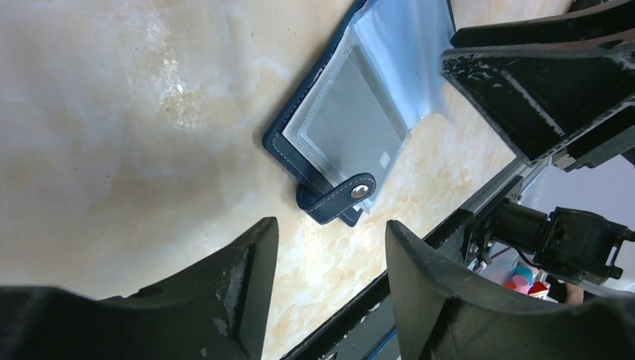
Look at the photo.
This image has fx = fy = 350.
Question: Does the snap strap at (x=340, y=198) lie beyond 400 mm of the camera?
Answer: No.

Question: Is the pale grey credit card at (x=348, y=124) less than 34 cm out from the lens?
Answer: Yes.

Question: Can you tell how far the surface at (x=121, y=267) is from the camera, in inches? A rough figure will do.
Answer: About 5 in.

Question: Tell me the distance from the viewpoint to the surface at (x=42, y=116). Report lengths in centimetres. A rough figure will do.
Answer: About 10 cm.

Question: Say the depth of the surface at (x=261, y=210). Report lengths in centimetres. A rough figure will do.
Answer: About 17 cm.

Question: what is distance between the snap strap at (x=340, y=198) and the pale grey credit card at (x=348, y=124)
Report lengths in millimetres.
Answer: About 41 mm.

